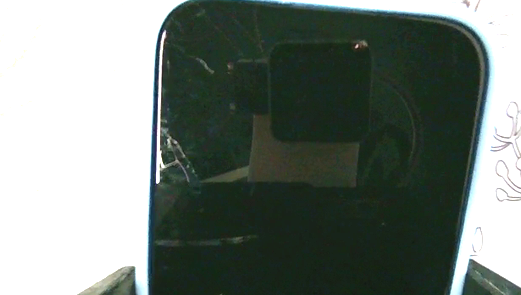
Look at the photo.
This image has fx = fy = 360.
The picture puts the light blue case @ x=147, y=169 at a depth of 8.9 centimeters.
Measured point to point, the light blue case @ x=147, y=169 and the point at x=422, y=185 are 6.5 centimeters apart.
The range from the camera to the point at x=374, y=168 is 8.3 centimeters.
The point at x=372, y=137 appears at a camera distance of 8.2 centimeters.
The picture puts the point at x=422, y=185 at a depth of 8.3 centimeters.
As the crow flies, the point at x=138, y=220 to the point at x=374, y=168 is 5.9 centimeters.
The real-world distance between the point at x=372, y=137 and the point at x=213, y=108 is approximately 3.7 centimeters.
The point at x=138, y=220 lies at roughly 9.3 centimeters from the camera.
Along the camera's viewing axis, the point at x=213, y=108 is 8.4 centimeters out.
